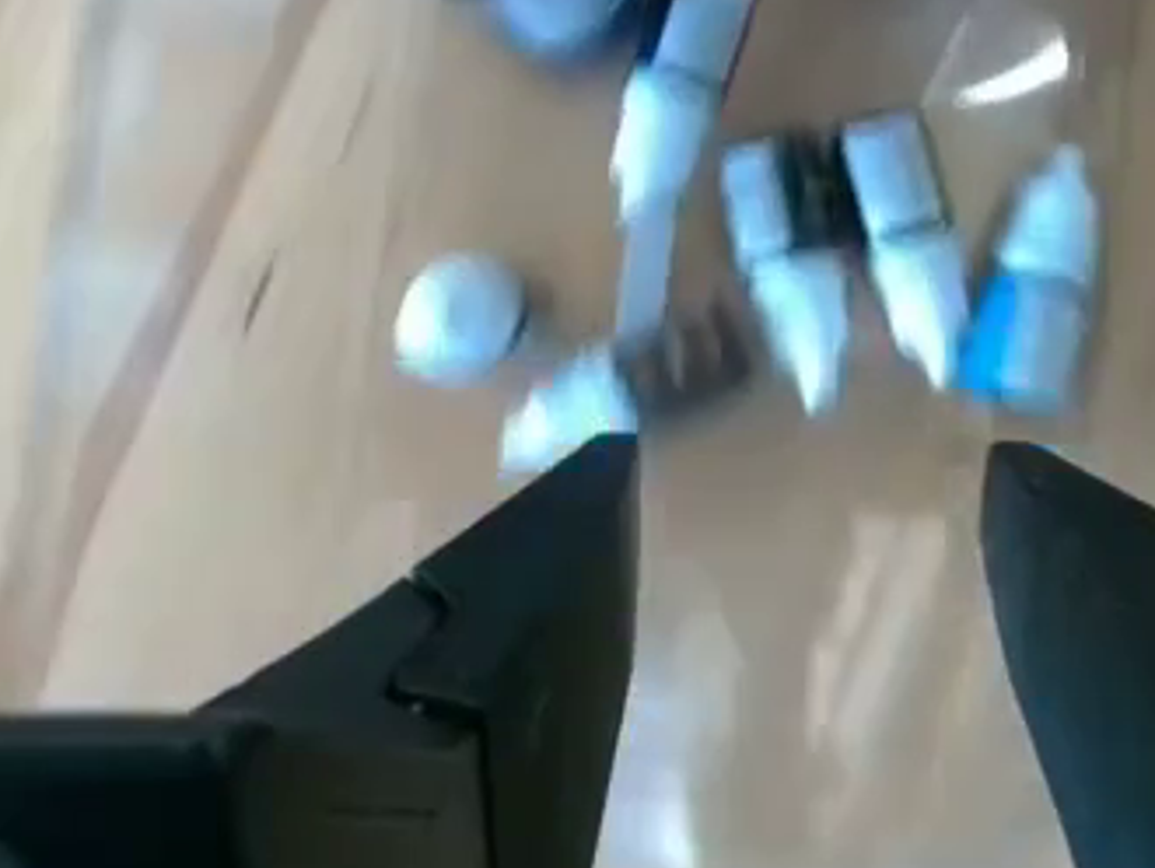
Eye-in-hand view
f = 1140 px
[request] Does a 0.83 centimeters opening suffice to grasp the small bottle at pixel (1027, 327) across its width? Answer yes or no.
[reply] no
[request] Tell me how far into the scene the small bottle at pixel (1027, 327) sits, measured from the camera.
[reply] The depth is 20.5 centimeters.
